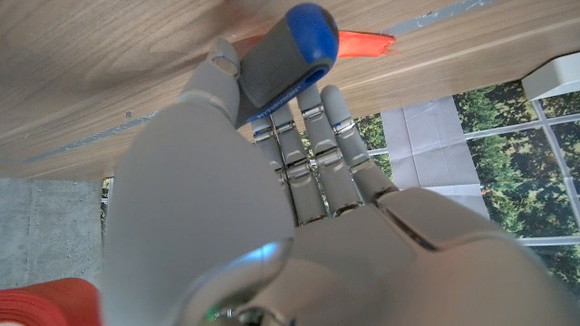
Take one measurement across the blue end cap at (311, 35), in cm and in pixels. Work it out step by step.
Physical size ≈ 2.2 cm
Opposite edges: (296, 42), (336, 24)
Size in pixels = √((336 − 296)² + (42 − 24)²) = 44 px
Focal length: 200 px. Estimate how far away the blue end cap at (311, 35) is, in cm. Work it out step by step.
Distance from the camera = focal length × physical size ÷ size in pixels = 200 × 2.2 ÷ 44 = 10.0 cm
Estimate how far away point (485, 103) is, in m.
0.425
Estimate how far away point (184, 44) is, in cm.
21.4
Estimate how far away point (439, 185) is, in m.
0.423
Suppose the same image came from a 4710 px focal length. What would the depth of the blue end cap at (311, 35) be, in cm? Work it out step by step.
Distance from the camera = focal length × physical size ÷ size in pixels = 4710 × 2.2 ÷ 44 = 235.5 cm
